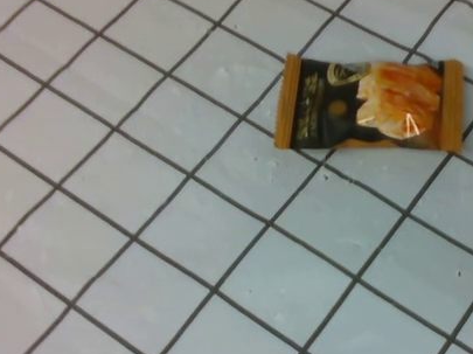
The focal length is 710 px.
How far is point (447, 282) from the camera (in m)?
0.305
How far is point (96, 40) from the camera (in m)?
0.370
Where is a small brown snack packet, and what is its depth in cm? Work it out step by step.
Position in the image: (370, 103)
Edges: (279, 100), (461, 104)
Size in pixels = √((461 − 279)² + (104 − 100)²) = 182 px
Real size ≈ 8.5 cm
Distance = focal length × real size ÷ size in pixels = 710 × 8.5 ÷ 182 = 33.2 cm
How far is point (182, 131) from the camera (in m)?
0.343
